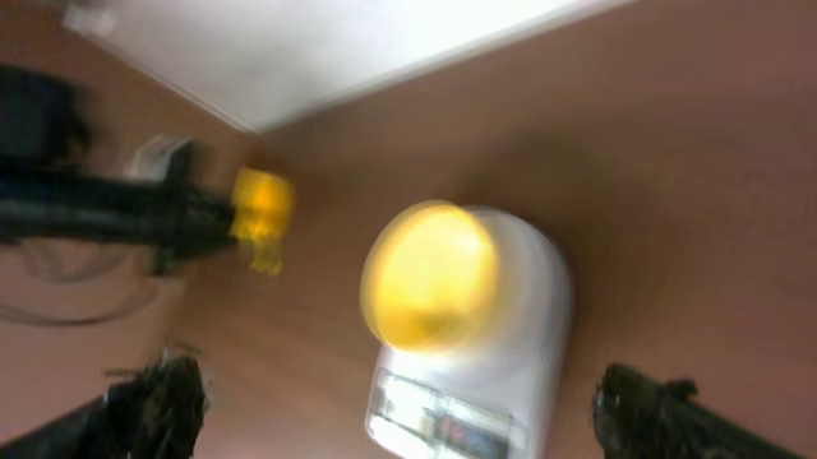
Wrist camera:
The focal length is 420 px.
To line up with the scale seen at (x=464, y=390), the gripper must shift right.
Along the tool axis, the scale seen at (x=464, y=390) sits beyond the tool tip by 173 millimeters.
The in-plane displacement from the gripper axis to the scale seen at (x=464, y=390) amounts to 45 millimeters right and 181 millimeters down.
